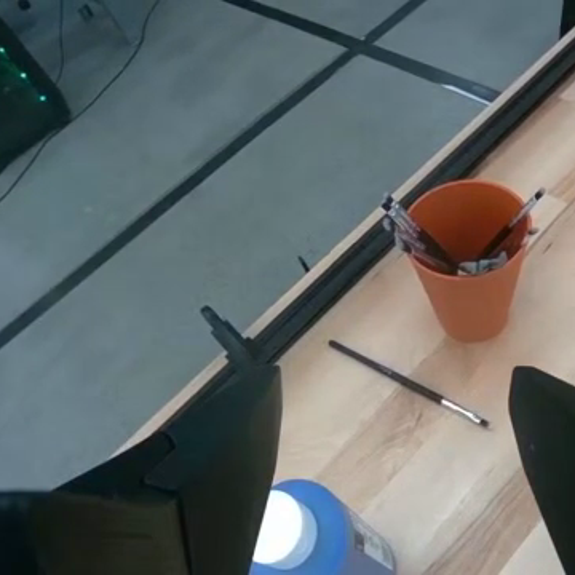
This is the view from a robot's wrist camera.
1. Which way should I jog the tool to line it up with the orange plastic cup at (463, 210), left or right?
right
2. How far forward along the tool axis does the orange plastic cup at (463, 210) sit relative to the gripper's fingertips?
10.4 in
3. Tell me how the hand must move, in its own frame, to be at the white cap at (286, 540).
1.5 in left, 4.0 in down, 2.2 in forward
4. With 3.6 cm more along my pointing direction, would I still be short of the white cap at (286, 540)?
yes
